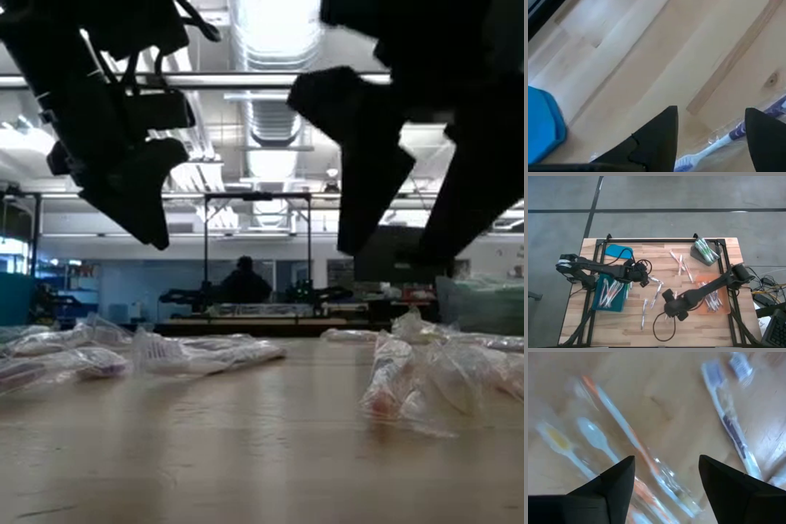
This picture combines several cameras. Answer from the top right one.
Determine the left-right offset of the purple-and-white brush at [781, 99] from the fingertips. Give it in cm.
Right by 6.4 centimeters
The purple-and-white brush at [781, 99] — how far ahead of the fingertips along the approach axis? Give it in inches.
About 2.9 inches
